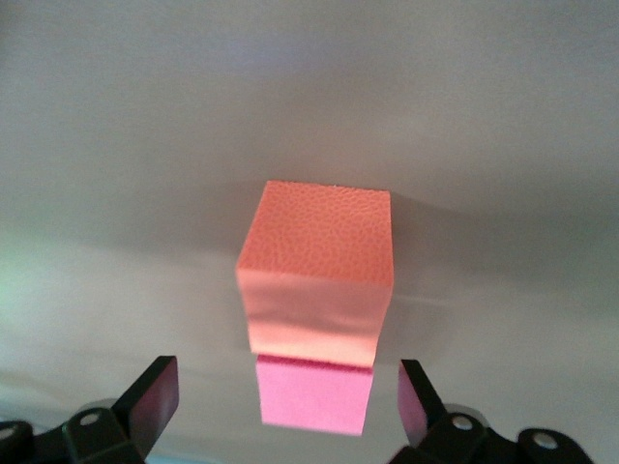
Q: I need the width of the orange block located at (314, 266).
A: 59 mm
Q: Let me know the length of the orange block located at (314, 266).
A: 82 mm
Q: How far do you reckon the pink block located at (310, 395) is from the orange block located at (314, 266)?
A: 91 mm
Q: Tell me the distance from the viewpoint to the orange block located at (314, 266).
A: 144 mm
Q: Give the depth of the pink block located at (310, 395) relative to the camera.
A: 198 mm
